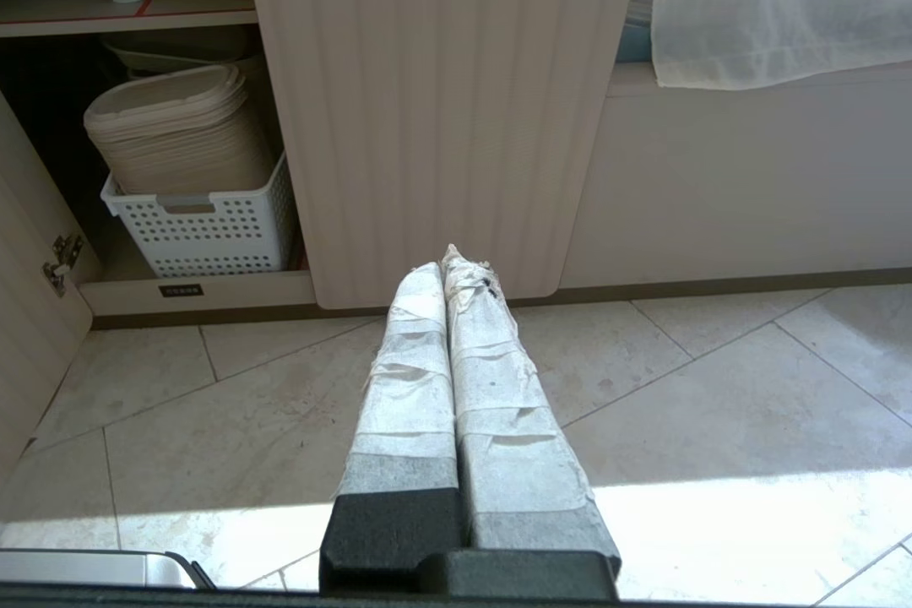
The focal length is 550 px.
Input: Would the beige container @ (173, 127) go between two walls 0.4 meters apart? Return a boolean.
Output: true
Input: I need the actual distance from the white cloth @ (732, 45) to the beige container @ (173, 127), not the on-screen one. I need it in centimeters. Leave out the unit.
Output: 73
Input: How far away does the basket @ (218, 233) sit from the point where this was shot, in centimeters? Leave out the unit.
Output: 85
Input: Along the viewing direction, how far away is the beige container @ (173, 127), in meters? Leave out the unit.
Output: 0.74
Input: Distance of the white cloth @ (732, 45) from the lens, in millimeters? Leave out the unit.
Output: 666
